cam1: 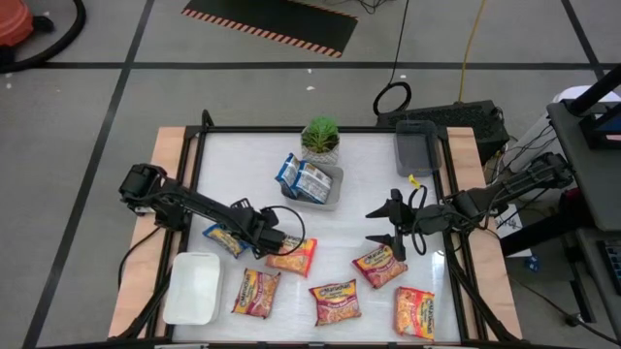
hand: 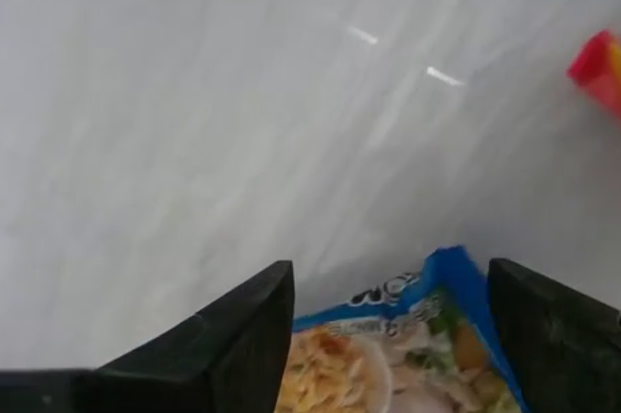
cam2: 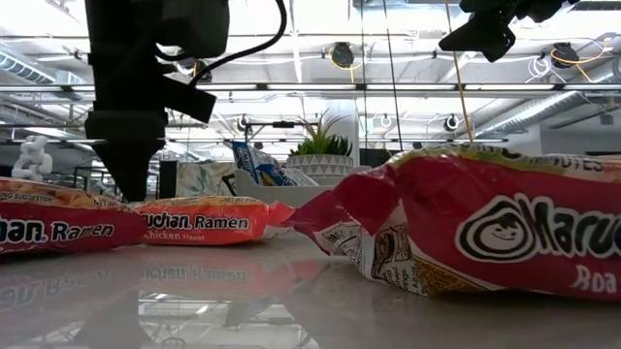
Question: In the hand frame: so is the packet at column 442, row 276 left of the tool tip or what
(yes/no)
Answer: No

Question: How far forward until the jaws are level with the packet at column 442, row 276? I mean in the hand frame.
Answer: About 0.4 in

